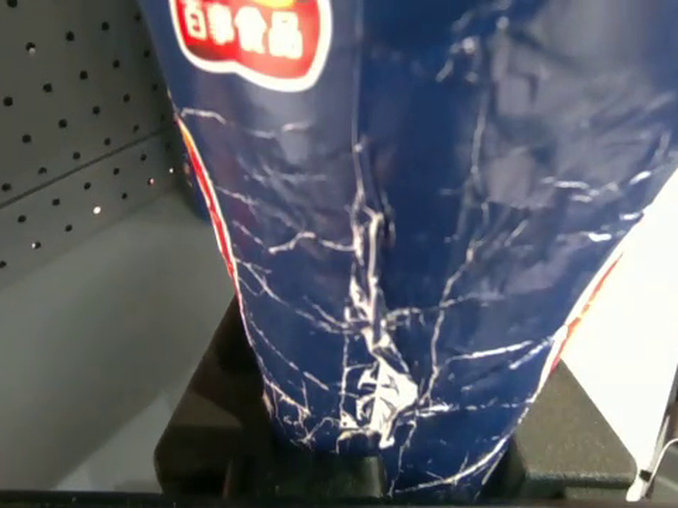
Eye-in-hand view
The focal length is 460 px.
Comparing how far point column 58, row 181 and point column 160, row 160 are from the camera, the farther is point column 160, row 160.
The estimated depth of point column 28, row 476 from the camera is 210 mm.
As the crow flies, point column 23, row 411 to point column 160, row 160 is 199 mm.
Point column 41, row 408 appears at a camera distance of 236 mm.
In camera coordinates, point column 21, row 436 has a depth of 223 mm.
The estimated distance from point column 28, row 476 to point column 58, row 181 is 179 mm.
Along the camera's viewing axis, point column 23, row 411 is 233 mm out.
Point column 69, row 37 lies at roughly 266 mm from the camera.
